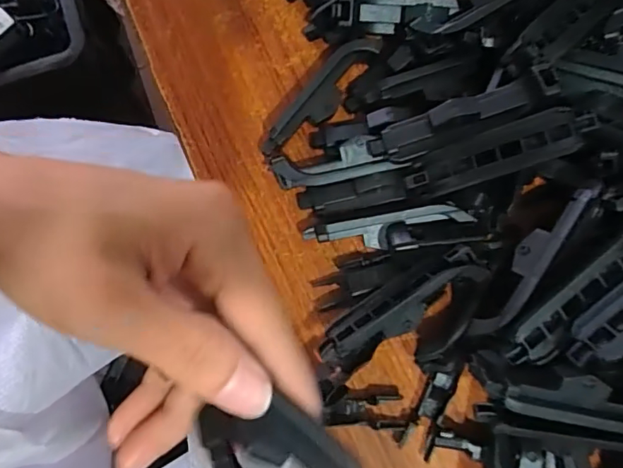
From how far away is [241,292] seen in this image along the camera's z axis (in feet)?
0.497

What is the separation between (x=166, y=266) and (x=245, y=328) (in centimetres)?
2.9

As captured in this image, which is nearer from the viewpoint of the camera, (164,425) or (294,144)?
(164,425)

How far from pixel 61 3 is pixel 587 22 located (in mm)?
602

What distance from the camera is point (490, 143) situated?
0.208 metres

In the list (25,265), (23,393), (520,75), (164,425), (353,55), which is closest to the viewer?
(25,265)

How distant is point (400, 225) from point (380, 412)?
8.1 centimetres

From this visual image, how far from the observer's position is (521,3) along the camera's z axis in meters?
0.227

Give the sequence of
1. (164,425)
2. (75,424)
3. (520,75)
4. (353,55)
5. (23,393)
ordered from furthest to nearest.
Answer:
(75,424) > (23,393) > (353,55) > (520,75) > (164,425)

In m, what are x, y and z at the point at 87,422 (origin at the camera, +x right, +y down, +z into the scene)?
(-0.158, 0.133, 0.364)

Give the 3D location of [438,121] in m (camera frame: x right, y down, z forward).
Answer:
(0.052, -0.045, 0.209)

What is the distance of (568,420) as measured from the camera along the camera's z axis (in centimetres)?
17.8

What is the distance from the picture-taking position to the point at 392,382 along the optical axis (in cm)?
22.6

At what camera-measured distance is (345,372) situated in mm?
213

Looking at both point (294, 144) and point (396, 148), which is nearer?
point (396, 148)

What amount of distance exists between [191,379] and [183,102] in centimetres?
15.1

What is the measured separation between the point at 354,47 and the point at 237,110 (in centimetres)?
6.3

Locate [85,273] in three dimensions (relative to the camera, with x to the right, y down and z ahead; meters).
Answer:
(-0.060, 0.011, 0.136)

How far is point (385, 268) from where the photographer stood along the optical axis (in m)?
0.223

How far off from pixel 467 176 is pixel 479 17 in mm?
72

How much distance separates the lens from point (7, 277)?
141mm

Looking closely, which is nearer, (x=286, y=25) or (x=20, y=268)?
(x=20, y=268)

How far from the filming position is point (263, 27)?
259 millimetres
